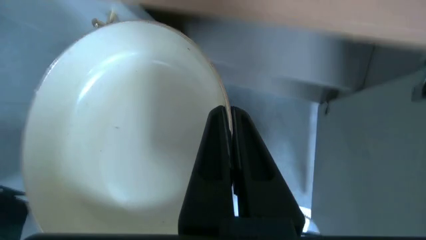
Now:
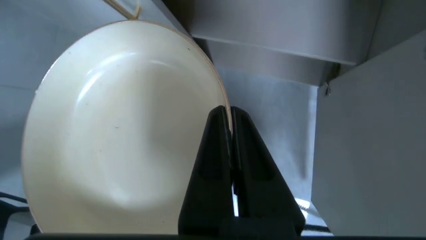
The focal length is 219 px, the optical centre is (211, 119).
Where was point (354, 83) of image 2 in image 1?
[351, 108]
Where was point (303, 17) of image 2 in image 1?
[303, 45]
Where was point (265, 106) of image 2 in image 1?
[267, 119]
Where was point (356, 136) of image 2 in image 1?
[352, 160]
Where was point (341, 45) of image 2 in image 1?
[339, 72]
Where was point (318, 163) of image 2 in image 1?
[317, 178]
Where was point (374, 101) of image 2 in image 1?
[368, 130]
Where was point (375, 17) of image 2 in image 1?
[371, 47]
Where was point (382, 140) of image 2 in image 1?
[374, 169]
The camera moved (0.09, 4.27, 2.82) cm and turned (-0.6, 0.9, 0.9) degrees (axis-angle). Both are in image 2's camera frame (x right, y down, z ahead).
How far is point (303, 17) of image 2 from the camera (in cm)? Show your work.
Same point in image 1: (303, 45)
Lens distortion: small
Without the rotation = (303, 45) rotated by (0.6, -0.9, -0.9) degrees = (298, 42)
Disparity in y = 42 - 17 = 25 px
Pixels from centre = 42 - 119 = -77 px
Depth = (focal length × move down - pixels from centre × move ahead) / disparity = (219 × 4.27 - (-77) × 2.82) / 25 = (935.13 - (-217.14)) / 25 = 1152.27 / 25 = 46.1 cm
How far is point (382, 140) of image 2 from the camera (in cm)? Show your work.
Same point in image 1: (374, 169)
Lens distortion: small
Without the rotation = (374, 169) rotated by (0.6, -0.9, -0.9) degrees = (369, 164)
Disparity in y = 164 - 140 = 24 px
Pixels from centre = 164 - 119 = 45 px
Depth = (focal length × move down - pixels from centre × move ahead) / disparity = (219 × 4.27 - 45 × 2.82) / 24 = (935.13 - 126.9) / 24 = 808.23 / 24 = 33.7 cm
